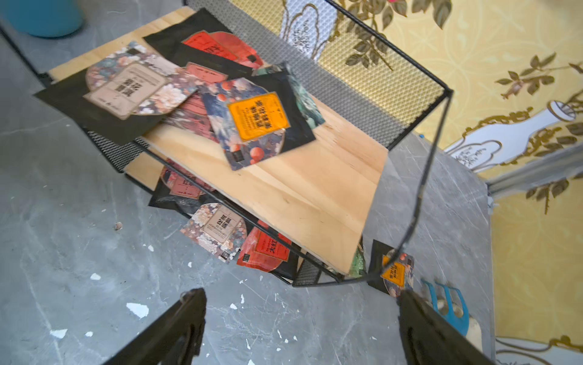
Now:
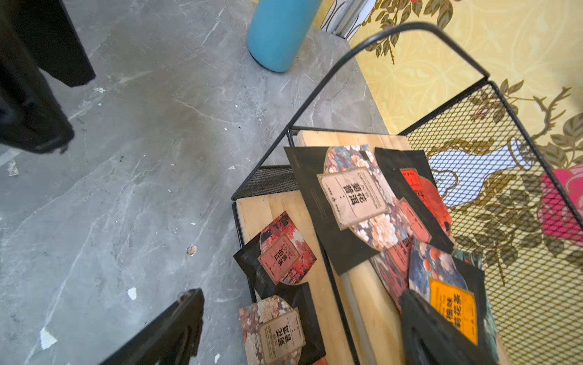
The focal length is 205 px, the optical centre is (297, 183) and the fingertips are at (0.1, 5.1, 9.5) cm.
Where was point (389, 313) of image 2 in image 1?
[206, 146]
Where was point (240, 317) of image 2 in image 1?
[184, 234]
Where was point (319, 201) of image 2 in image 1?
[94, 113]
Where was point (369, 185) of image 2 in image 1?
[141, 73]
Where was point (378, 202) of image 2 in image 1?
[156, 80]
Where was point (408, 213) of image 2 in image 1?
[196, 71]
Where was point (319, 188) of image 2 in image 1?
[90, 103]
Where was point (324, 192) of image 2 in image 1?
[96, 104]
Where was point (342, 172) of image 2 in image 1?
[111, 79]
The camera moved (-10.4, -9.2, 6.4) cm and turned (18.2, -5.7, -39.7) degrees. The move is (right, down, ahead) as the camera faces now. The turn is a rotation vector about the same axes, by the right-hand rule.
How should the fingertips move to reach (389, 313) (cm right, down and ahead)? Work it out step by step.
Same point in image 1: (206, 146)
Lens distortion: small
Corrected for the turn = (206, 146) rotated by (-18.2, 5.7, 39.7) degrees = (252, 167)
Parallax in y = 167 − 313 = -146 px
Pixels from centre = 167 − 183 = -16 px
Depth = (focal length × move down − pixels from centre × move ahead) ÷ parallax = (205 × (-9.2) − (-16) × 6.4) ÷ (-146) = (-1886 − (-102.4)) ÷ (-146) = -1783.6 ÷ (-146) = 12.2 cm
Right of the camera ≈ 5.5 cm
Down from the camera ≈ 7.1 cm
Offset = (right, down, depth) − fingertips = (5.5, 7.1, 12.2) − (0.1, 5.1, 9.5) = (5.4, 2.0, 2.7) cm
Between the fingers? no
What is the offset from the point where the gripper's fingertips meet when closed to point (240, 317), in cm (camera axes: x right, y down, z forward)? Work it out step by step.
Same point in image 1: (184, 234)
Lens distortion: small
Corrected for the turn = (184, 234) rotated by (-18.2, 5.7, 39.7) degrees = (174, 217)
Parallax in y = 217 − 317 = -100 px
Pixels from centre = 217 − 183 = 34 px
Depth = (focal length × move down − pixels from centre × move ahead) ÷ parallax = (205 × (-9.2) − 34 × 6.4) ÷ (-100) = (-1886 − 217.6) ÷ (-100) = -2103.6 ÷ (-100) = 21.0 cm
Right of the camera ≈ -6.0 cm
Down from the camera ≈ 12.7 cm
Offset = (right, down, depth) − fingertips = (-6.0, 12.7, 21.0) − (0.1, 5.1, 9.5) = (-6.1, 7.6, 11.5) cm
Between the fingers? no
